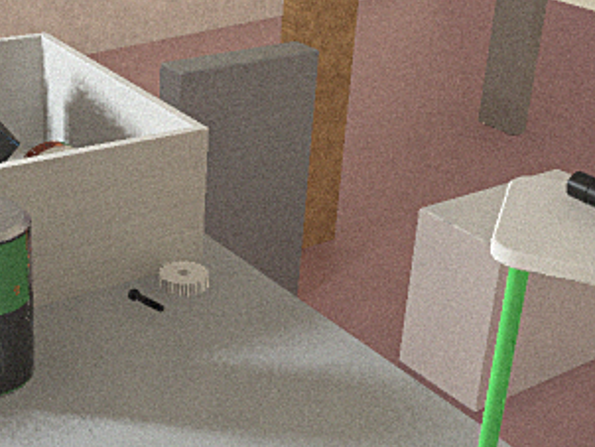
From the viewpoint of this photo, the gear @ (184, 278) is 33 inches away.
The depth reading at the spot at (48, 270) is 32 inches.
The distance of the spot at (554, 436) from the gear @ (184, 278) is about 64 inches.
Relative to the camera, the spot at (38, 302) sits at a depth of 32 inches.
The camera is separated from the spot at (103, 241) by 32 inches.
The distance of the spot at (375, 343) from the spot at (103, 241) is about 70 inches.
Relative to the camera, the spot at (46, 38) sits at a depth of 41 inches.
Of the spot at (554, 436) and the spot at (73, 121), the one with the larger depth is the spot at (554, 436).
